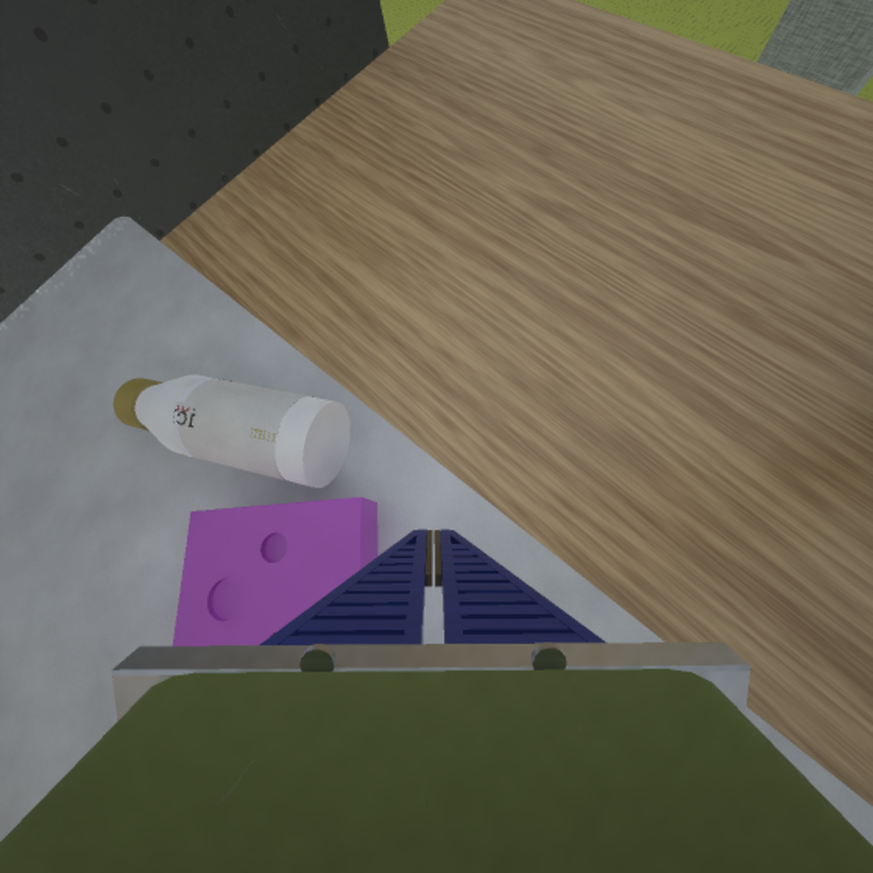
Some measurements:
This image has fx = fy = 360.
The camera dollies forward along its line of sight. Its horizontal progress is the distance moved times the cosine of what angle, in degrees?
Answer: 71 degrees
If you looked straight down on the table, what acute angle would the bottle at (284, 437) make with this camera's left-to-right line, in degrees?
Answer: 14 degrees
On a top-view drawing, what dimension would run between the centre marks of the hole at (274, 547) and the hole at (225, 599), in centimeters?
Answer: 3 centimeters
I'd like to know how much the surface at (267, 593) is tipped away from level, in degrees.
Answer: 0 degrees
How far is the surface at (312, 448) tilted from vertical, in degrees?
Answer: 1 degree
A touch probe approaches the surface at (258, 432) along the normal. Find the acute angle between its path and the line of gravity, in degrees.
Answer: 13 degrees
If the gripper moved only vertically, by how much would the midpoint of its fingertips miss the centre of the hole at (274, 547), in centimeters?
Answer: 9 centimeters
